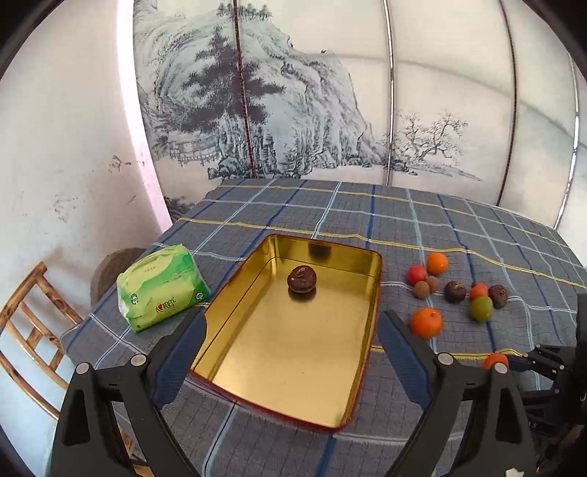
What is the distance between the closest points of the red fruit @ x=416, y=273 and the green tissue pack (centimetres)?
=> 29 centimetres.
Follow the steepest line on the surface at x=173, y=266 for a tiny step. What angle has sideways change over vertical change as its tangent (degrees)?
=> 66 deg.
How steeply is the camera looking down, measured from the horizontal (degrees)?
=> 34 deg.
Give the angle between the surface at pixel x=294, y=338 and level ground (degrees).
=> 0 deg.
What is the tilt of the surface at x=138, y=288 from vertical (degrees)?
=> 55 deg.
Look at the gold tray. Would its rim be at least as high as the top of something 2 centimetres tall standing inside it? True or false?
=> True.
